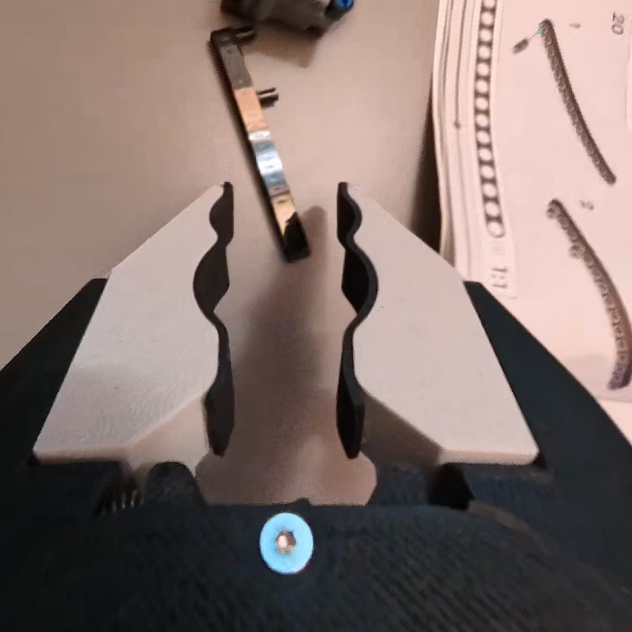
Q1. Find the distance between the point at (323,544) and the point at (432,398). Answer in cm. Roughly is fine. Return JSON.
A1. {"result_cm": 3}

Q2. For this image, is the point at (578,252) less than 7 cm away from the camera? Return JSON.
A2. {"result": false}

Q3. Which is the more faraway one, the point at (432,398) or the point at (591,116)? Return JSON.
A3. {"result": "point at (591,116)"}

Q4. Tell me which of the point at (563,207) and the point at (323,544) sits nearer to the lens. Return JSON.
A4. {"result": "point at (323,544)"}

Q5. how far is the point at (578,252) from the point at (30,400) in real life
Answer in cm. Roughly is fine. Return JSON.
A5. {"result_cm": 18}

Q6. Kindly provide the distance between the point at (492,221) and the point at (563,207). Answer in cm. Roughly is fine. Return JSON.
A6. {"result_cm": 3}

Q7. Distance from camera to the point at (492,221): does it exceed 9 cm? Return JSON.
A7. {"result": true}

